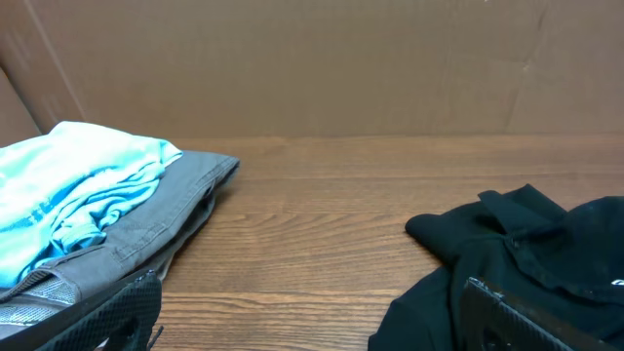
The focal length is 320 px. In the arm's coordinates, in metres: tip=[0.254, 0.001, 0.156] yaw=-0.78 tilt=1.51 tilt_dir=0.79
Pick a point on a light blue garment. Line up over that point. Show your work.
Light blue garment: pixel (81, 174)
Where the gripper would land: below the picture
Gap right in the picture ≈ -0.227 m
Gap up in the picture ≈ 0.201 m
Picture right, in the arm's axes = (cos(yaw), sin(yaw)) = (cos(-0.78), sin(-0.78)) = (0.711, -0.703)
Picture up, in the arm's axes = (-sin(yaw), cos(yaw)) = (0.703, 0.711)
Move = gap right × picture right + gap up × picture up = -0.227 × (0.711, -0.703) + 0.201 × (0.703, 0.711) = (-0.020, 0.302) m
New position = tip + move = (0.254, 0.001) + (-0.020, 0.302) = (0.234, 0.303) m
Distance to move = √((-0.020)² + 0.302²) = 0.303 m
Lined up before moving (within 0.02 m)? 0.303 ≥ 0.02, so no
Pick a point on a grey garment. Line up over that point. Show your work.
Grey garment: pixel (150, 232)
Where the gripper would land: below the picture
Gap right in the picture ≈ -0.148 m
Gap up in the picture ≈ 0.156 m
Picture right, in the arm's axes = (cos(yaw), sin(yaw)) = (cos(-0.78), sin(-0.78)) = (0.711, -0.703)
Picture up, in the arm's axes = (-sin(yaw), cos(yaw)) = (0.703, 0.711)
Move = gap right × picture right + gap up × picture up = -0.148 × (0.711, -0.703) + 0.156 × (0.703, 0.711) = (0.004, 0.215) m
New position = tip + move = (0.254, 0.001) + (0.004, 0.215) = (0.258, 0.216) m
Distance to move = √(0.004² + 0.215²) = 0.215 m
Lined up before moving (within 0.02 m)? 0.215 ≥ 0.02, so no
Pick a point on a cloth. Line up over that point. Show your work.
Cloth: pixel (510, 240)
Where the gripper would land: below the picture
Gap right in the picture ≈ 0.200 m
Gap up in the picture ≈ 0.179 m
Picture right, in the arm's axes = (cos(yaw), sin(yaw)) = (cos(-0.78), sin(-0.78)) = (0.711, -0.703)
Picture up, in the arm's axes = (-sin(yaw), cos(yaw)) = (0.703, 0.711)
Move = gap right × picture right + gap up × picture up = 0.200 × (0.711, -0.703) + 0.179 × (0.703, 0.711) = (0.268, -0.013) m
New position = tip + move = (0.254, 0.001) + (0.268, -0.013) = (0.522, -0.012) m
Distance to move = √(0.268² + (-0.013)²) = 0.268 m
Lined up before moving (within 0.02 m)? 0.268 ≥ 0.02, so no
